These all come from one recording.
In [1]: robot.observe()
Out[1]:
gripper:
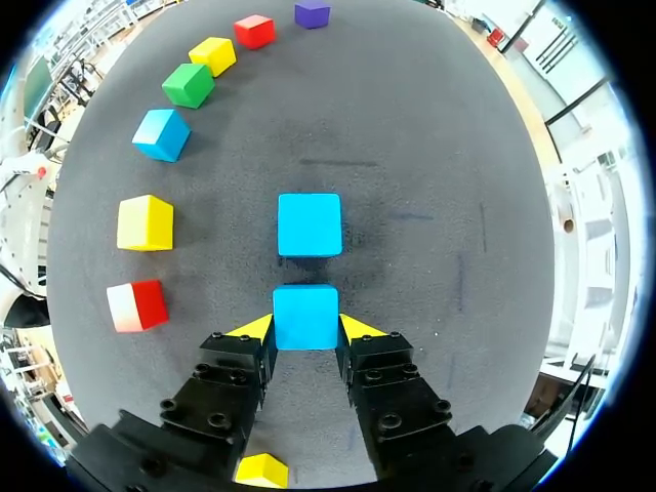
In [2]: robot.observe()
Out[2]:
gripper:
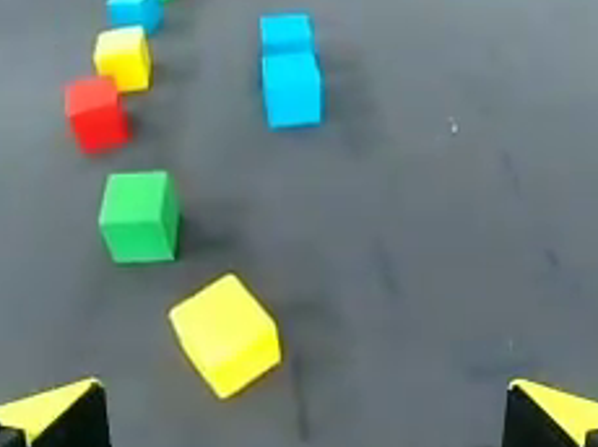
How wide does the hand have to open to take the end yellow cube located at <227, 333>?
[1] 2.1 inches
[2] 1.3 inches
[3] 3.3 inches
[2] 1.3 inches
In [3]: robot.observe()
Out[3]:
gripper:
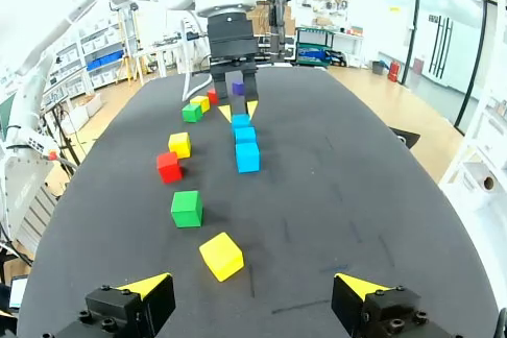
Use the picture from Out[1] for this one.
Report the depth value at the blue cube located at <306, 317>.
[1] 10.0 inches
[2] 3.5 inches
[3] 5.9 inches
[2] 3.5 inches
